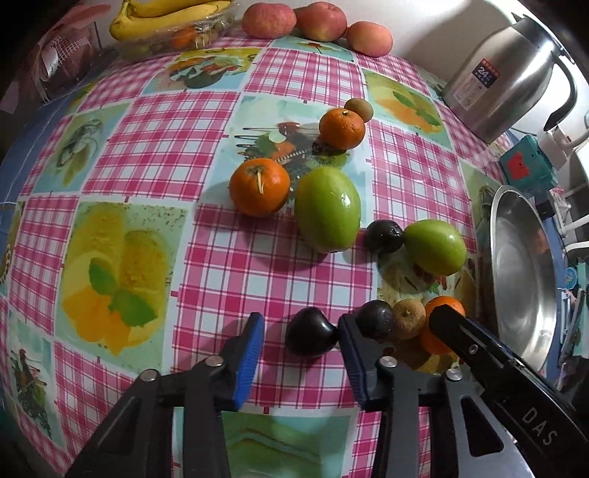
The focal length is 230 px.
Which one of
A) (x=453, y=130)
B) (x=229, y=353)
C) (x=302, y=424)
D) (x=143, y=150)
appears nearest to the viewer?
(x=229, y=353)

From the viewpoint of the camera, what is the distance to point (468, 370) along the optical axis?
0.14 metres

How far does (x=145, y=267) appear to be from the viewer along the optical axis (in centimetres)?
12.2

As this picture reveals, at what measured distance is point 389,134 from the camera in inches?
7.19

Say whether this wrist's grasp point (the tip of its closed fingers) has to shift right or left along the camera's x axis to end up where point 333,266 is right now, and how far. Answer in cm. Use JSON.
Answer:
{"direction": "right", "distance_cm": 2.3}

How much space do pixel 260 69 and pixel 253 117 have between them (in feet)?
0.28

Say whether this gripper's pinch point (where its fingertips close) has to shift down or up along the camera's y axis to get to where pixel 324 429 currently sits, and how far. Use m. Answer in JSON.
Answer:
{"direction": "down", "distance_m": 0.076}

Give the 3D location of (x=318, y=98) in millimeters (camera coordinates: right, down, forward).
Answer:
(19, -155, 178)

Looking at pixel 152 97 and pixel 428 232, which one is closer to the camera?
pixel 428 232

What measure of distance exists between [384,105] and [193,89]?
0.661ft

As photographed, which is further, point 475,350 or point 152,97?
point 152,97

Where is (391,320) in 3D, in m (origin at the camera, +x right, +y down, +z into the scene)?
(0.056, 0.037, 0.124)

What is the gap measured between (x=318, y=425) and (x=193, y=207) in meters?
0.17

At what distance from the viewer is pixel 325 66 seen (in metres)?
0.20

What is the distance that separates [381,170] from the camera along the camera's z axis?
16.9 cm

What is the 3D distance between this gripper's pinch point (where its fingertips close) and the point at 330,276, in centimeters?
3.3

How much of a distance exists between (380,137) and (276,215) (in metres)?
0.13

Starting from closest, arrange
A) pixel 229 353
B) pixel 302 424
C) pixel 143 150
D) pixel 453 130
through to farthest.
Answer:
pixel 229 353 < pixel 302 424 < pixel 143 150 < pixel 453 130

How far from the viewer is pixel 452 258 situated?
0.415 ft

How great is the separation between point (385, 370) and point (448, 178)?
21.0cm

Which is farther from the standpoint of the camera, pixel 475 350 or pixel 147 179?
pixel 147 179

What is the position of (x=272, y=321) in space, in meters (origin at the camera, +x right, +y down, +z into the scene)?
(-0.015, 0.037, 0.129)

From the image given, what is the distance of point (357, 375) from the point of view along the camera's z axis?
73 millimetres

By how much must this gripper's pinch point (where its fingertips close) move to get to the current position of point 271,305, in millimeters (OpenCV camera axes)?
(-16, -8, 1)

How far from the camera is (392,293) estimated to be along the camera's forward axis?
0.15 metres

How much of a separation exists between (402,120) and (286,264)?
0.20m

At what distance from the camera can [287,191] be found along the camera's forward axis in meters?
0.13
